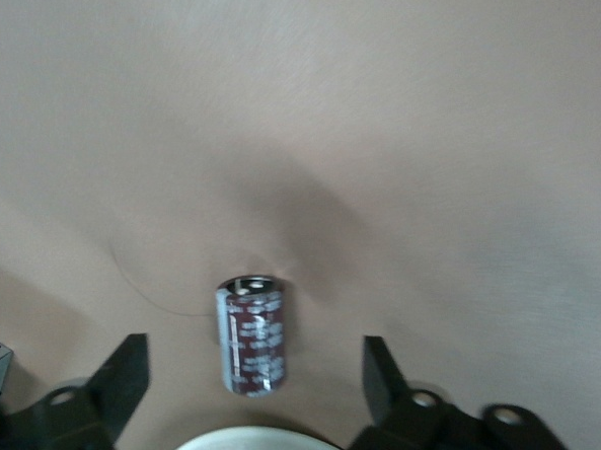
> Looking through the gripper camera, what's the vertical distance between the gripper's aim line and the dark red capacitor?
Estimate: 2 mm up.
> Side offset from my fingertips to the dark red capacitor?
Just about 2 mm left.
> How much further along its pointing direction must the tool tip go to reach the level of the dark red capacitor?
Looks like 5 mm.
